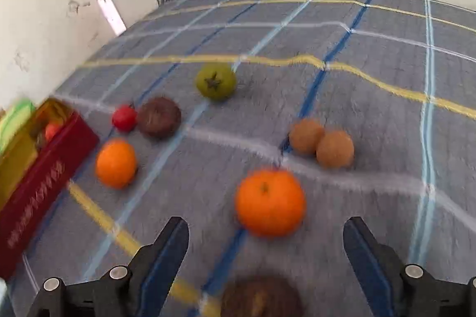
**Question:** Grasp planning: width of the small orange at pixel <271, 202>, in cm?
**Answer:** 3.9 centimeters

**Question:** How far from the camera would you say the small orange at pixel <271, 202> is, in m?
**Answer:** 0.129 meters

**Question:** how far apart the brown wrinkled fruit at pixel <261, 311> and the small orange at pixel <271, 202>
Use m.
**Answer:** 0.055 meters

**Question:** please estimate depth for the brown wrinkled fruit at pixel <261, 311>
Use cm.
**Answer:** 9.7 centimeters

